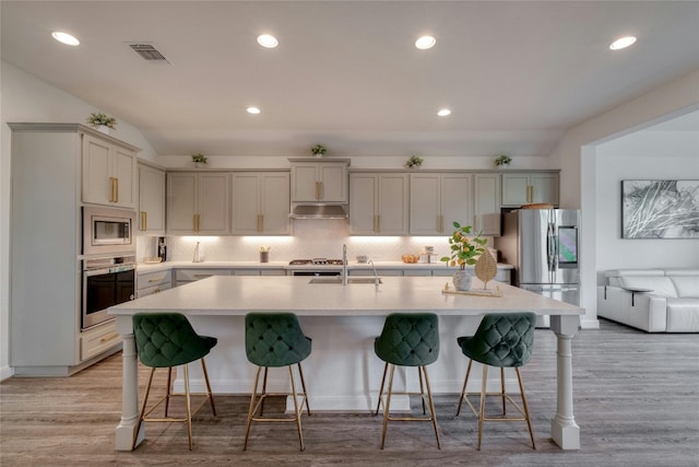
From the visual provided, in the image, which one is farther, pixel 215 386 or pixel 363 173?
pixel 363 173

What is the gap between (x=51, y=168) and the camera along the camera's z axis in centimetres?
287

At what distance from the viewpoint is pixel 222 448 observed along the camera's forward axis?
1.97m

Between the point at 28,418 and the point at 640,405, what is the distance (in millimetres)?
4806

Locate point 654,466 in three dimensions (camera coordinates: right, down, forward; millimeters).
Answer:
(1844, 1405, 1817)

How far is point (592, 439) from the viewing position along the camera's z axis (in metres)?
2.06

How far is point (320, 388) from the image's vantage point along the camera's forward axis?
2.38m

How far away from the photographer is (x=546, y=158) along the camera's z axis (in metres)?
5.16

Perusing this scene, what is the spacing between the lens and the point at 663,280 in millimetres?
4727

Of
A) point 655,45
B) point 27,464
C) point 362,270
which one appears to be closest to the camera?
point 27,464

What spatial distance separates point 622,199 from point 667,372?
3243mm

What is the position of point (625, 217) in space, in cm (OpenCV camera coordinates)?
(473, -28, 516)

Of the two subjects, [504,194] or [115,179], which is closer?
[115,179]

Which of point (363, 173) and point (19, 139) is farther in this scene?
point (363, 173)

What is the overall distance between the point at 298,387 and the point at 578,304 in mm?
4281

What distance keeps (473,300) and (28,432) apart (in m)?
3.26

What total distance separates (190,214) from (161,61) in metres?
2.60

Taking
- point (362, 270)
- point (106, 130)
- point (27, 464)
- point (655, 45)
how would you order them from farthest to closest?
point (362, 270), point (106, 130), point (655, 45), point (27, 464)

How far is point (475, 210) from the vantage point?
194 inches

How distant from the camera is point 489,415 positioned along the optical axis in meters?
2.34

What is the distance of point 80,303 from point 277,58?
3001 millimetres

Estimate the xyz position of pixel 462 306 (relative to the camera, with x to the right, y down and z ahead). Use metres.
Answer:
(0.73, 0.47, 1.94)

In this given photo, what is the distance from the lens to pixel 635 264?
17.0 ft
